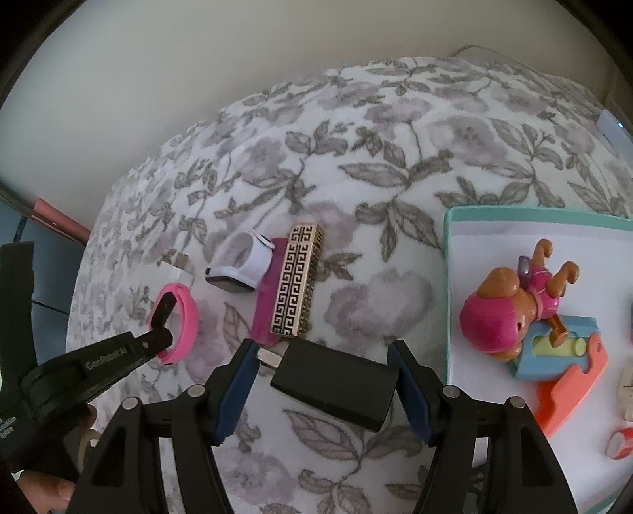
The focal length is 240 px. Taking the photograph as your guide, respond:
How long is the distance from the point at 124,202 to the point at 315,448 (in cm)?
61.8

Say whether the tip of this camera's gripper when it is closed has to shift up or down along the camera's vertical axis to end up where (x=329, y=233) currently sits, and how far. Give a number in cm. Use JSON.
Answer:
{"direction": "up", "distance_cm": 7.0}

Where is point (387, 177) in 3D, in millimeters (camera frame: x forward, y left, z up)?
(179, -54, 81)

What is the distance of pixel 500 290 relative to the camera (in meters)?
0.09

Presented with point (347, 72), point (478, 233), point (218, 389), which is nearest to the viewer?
point (218, 389)

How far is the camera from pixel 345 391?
0.267ft

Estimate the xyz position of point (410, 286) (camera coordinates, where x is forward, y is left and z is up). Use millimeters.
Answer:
(150, -58, -5)

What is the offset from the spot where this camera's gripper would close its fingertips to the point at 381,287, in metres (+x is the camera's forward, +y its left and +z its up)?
(0.027, -0.039, 0.030)

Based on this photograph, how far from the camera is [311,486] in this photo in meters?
0.13

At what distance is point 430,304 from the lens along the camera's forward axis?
0.14 meters

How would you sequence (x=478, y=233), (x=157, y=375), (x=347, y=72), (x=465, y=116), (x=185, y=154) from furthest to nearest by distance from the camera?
1. (x=185, y=154)
2. (x=347, y=72)
3. (x=157, y=375)
4. (x=465, y=116)
5. (x=478, y=233)

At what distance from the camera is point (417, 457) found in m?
0.11

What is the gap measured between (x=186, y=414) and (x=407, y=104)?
0.982 feet

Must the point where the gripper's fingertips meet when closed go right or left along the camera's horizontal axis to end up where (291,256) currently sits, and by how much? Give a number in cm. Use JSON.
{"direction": "left", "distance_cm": 2.2}

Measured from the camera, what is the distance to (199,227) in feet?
0.81

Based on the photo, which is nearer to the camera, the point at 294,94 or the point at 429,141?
the point at 429,141

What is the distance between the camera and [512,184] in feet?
0.45

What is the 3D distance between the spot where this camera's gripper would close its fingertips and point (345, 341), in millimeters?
30

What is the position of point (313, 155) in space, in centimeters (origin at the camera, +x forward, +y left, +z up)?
(21.6, 0.7, 12.0)

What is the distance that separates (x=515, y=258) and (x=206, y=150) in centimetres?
40.6

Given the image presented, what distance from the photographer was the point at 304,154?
0.728 ft

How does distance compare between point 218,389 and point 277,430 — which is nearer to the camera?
point 218,389

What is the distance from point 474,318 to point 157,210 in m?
0.42

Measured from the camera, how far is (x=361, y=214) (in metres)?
0.18

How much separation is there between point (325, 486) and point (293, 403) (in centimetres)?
6.9

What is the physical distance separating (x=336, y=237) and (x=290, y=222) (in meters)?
0.04

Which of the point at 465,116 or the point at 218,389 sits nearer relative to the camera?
the point at 218,389
